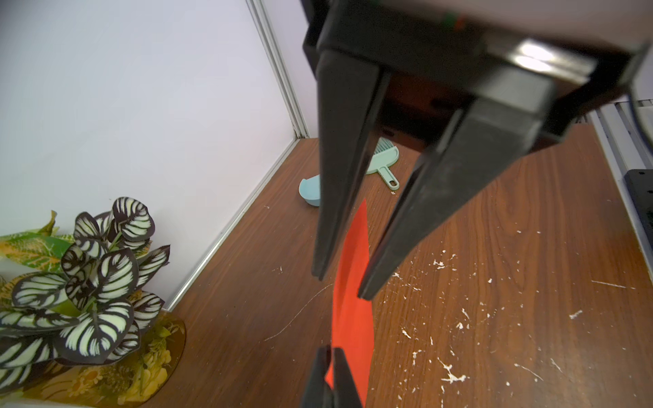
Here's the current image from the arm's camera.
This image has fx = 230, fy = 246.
depth order the surface at <209, 353> vs the surface at <389, 355> - farther	the surface at <209, 353>
closer one (the surface at <525, 392>, the surface at <192, 89>)	the surface at <525, 392>
est. distance the surface at <93, 60> to the surface at <192, 89>	0.150 metres
